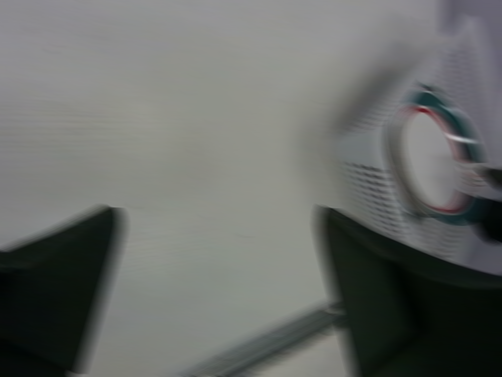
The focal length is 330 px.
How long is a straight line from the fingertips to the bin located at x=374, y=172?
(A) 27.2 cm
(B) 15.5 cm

(A)

